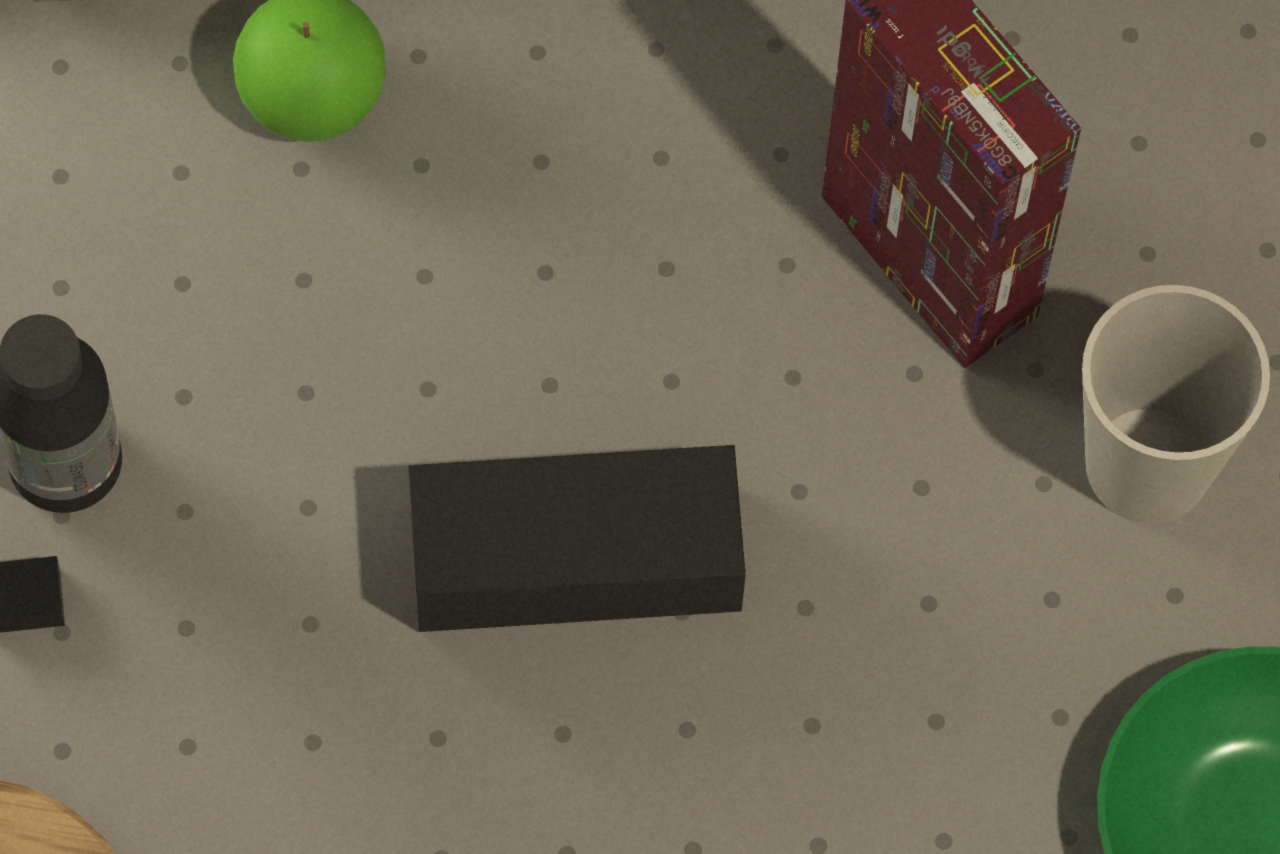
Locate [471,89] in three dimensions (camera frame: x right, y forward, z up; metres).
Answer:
(-0.069, 2.202, 0.137)

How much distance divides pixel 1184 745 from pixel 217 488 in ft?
1.290

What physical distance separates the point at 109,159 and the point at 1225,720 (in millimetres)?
502

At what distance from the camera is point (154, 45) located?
2206mm

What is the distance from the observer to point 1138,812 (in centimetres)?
208.4

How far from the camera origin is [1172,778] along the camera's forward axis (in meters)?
2.096

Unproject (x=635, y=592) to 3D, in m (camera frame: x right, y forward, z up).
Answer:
(-0.002, 2.092, -0.064)

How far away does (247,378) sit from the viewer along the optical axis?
84.86 inches

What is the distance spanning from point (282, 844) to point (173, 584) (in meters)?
0.115

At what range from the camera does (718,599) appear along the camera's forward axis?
6.914 feet

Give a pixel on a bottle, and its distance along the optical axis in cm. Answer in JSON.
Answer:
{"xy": [56, 416], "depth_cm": 205.0}

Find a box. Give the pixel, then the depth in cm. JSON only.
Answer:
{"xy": [577, 538], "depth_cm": 208.5}

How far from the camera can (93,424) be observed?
2066 millimetres

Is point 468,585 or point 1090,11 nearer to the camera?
point 468,585

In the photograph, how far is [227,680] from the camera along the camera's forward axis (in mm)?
2110

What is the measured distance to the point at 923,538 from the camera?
84.10 inches

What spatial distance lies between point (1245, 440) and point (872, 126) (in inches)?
8.22

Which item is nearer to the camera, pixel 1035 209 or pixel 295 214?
pixel 1035 209
